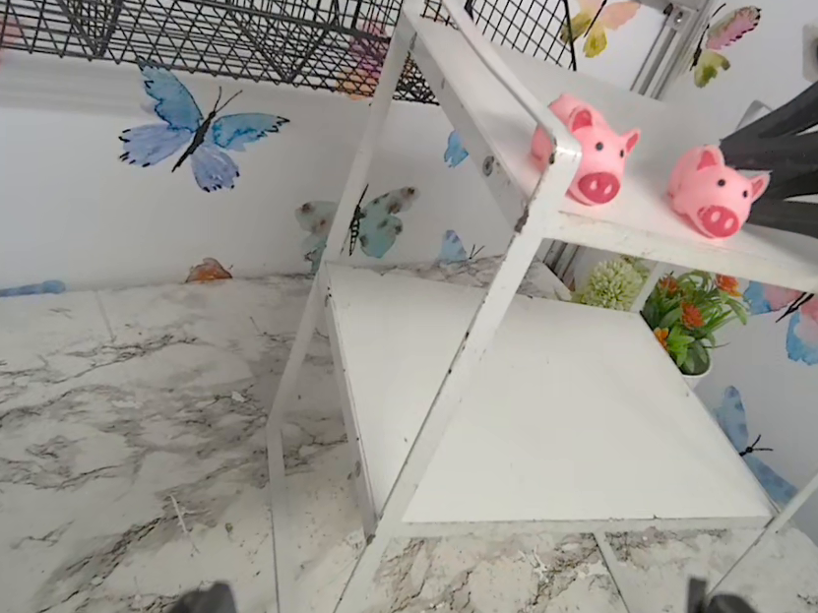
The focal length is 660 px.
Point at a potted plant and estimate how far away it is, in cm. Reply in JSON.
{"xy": [692, 302], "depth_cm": 65.0}
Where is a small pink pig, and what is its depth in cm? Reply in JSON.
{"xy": [712, 196], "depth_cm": 26.4}
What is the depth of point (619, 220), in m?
0.25
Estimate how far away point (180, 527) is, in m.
0.45
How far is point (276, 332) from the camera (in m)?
0.63
